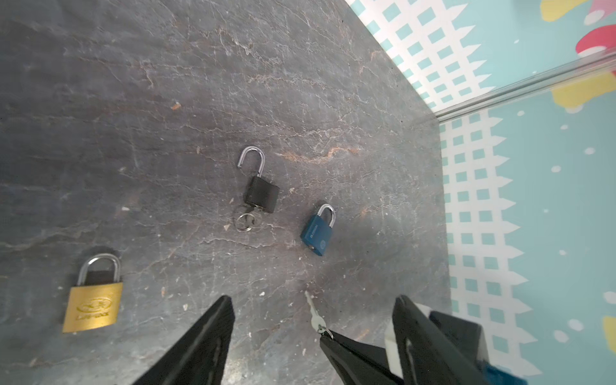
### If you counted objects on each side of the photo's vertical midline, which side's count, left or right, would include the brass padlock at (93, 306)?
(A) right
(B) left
B

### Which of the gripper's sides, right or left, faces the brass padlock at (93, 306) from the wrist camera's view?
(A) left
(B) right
A

